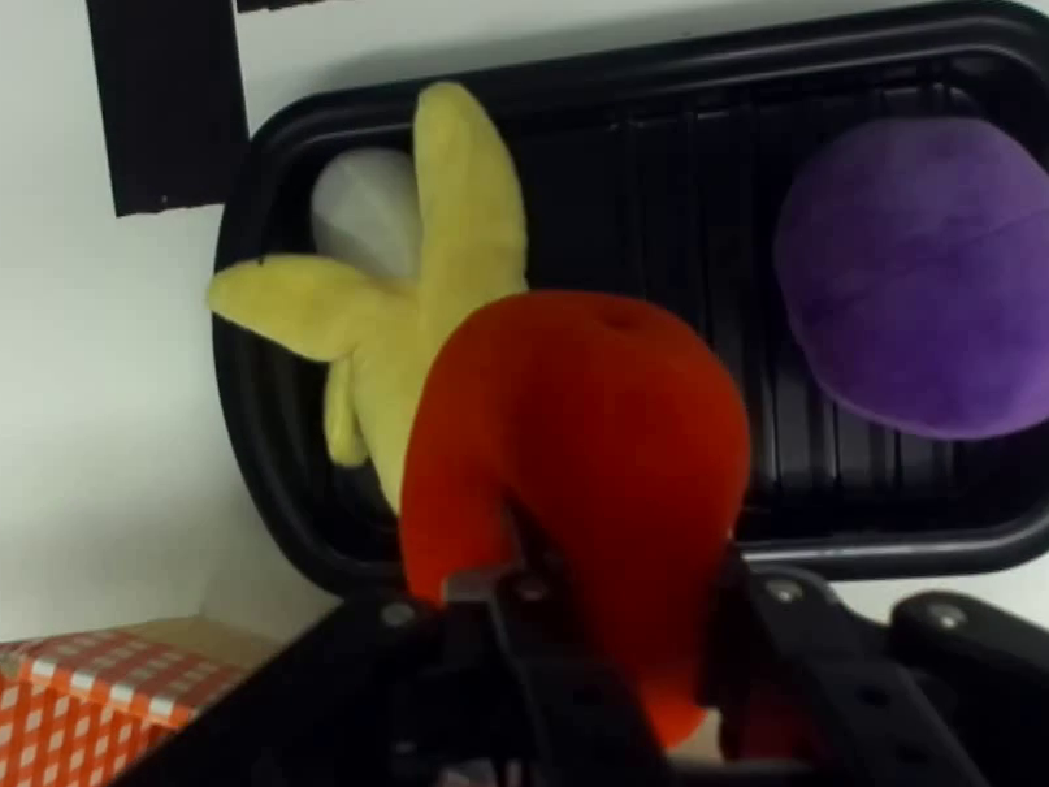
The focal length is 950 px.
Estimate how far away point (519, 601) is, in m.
0.13
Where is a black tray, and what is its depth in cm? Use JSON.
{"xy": [657, 203], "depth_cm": 28.5}
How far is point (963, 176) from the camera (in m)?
0.20
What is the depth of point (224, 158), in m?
0.31
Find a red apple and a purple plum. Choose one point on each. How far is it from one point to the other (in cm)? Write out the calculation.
Red apple: at (588, 410), depth ≈ 15.0 cm
Purple plum: at (943, 276), depth ≈ 20.2 cm
Difference in the image plane ≈ 8.9 cm
Depth difference = 20.2 - 15.0 = 5.2 cm
Straight-line distance = sqrt(difference in the image plane^2 + depth difference^2) = sqrt(8.9^2 + 5.2^2) = 10.3 cm
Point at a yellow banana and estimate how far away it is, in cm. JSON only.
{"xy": [384, 338], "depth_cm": 25.2}
